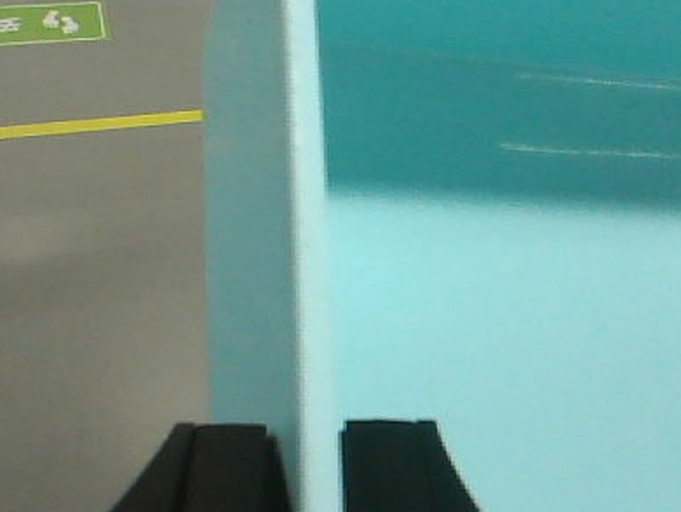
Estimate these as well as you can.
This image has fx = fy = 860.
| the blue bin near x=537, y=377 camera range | 204mm. |
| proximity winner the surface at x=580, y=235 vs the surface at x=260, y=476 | The surface at x=260, y=476. |
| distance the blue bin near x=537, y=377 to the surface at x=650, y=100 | 93mm. |
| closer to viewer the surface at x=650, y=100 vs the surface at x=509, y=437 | The surface at x=509, y=437. |
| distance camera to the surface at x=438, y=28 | 233mm. |
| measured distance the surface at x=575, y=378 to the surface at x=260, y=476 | 124mm. |
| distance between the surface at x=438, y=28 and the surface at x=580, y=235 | 67mm. |
